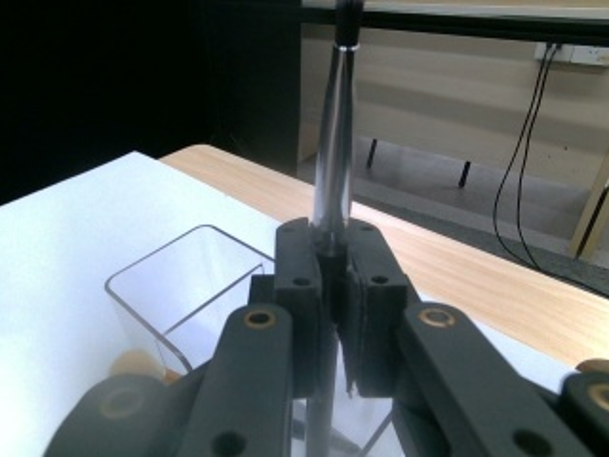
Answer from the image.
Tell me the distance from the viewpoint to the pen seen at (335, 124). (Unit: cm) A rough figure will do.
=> 8 centimeters
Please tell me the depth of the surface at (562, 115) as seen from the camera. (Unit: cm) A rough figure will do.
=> 114 centimeters
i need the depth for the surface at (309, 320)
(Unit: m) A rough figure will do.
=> 0.08 meters
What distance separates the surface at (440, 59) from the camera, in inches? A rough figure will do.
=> 50 inches
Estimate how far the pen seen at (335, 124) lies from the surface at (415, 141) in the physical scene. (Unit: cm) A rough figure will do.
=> 147 centimeters
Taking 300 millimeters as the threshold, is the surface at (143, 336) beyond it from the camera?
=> no
